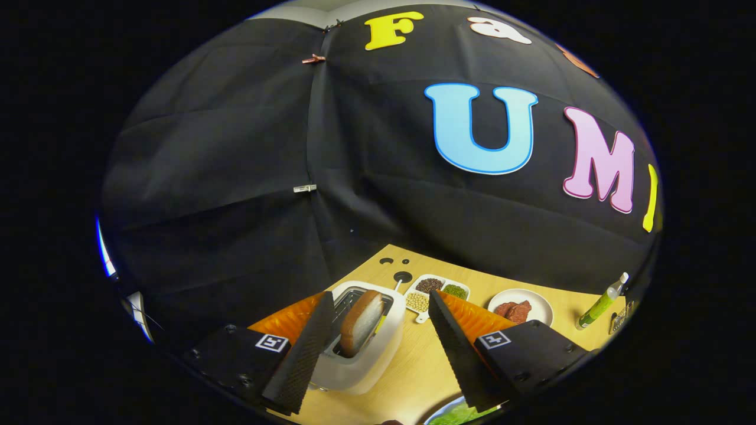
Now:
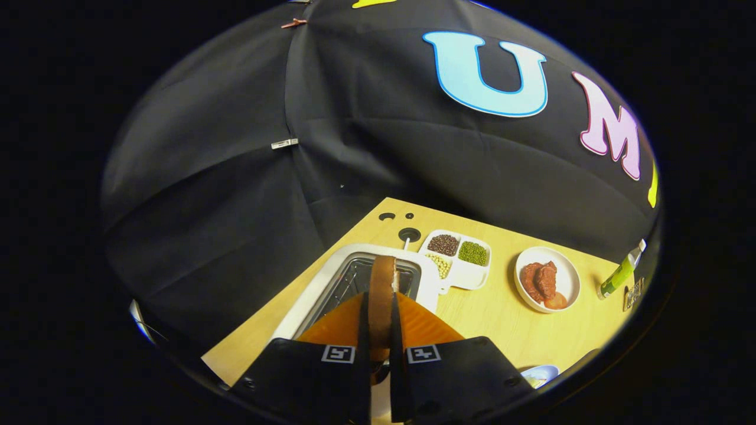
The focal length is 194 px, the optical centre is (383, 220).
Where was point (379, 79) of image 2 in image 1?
[387, 138]
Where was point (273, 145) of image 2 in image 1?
[295, 189]
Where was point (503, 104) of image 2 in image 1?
[489, 162]
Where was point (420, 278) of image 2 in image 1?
[390, 307]
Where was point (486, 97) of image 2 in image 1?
[474, 156]
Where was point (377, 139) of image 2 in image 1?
[383, 192]
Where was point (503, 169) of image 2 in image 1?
[488, 222]
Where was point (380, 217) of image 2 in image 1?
[380, 261]
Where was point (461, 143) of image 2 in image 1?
[452, 199]
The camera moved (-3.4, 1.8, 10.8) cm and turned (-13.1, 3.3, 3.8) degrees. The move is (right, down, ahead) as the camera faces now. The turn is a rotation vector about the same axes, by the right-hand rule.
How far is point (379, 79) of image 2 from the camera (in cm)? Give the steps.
Same point in image 1: (387, 138)
Lens distortion: too large to triangulate
Estimated depth ≈ 42.3 cm
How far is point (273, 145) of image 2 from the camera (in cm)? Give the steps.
Same point in image 1: (295, 189)
Lens distortion: too large to triangulate
Estimated depth ≈ 55.4 cm
